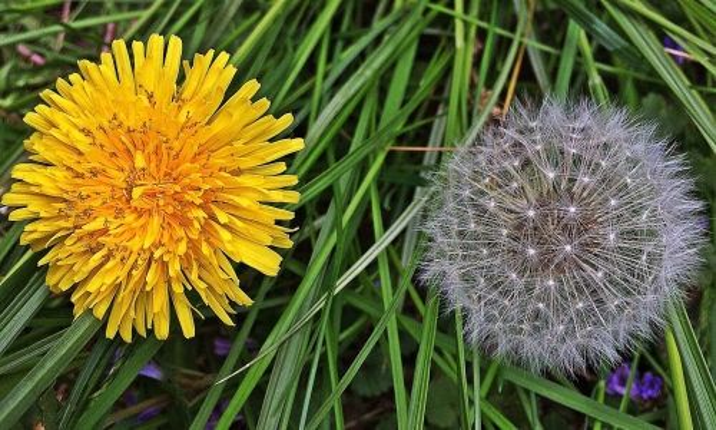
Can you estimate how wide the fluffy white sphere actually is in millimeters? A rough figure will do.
44 mm
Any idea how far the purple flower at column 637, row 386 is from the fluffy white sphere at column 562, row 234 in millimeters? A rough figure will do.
43 mm
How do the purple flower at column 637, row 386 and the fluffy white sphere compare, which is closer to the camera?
the fluffy white sphere
